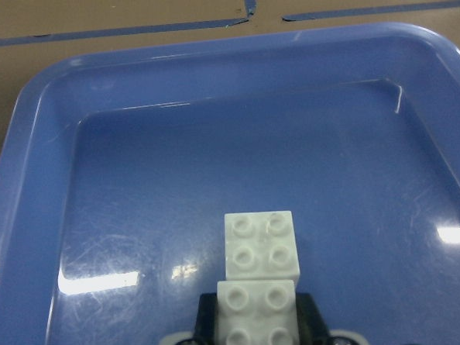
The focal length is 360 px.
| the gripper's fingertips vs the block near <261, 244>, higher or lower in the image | lower |
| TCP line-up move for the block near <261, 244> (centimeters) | 0.2 to the right / 3.2 up |
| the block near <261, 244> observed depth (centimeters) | 16.3 |
